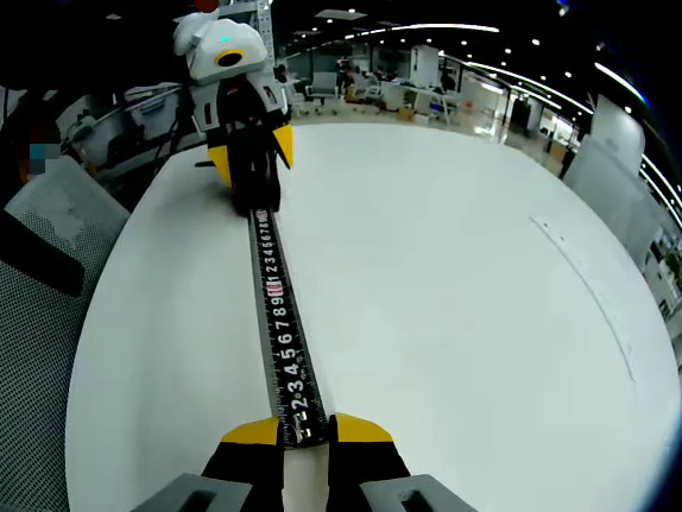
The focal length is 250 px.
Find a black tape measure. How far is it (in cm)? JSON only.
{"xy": [294, 387], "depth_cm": 12.8}
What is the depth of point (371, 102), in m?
3.325
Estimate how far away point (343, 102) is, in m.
3.366
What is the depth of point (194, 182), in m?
0.333
